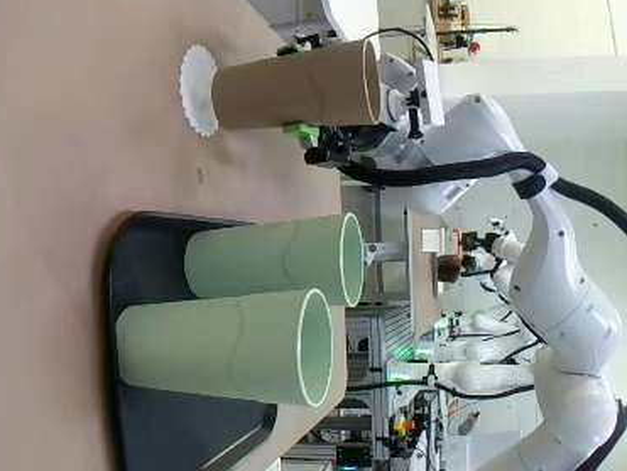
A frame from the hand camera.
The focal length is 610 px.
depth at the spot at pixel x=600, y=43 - 3.87 m.
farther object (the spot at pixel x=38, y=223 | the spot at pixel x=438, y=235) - The spot at pixel x=438, y=235.
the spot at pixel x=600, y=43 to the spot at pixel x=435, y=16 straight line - 1.21 m.
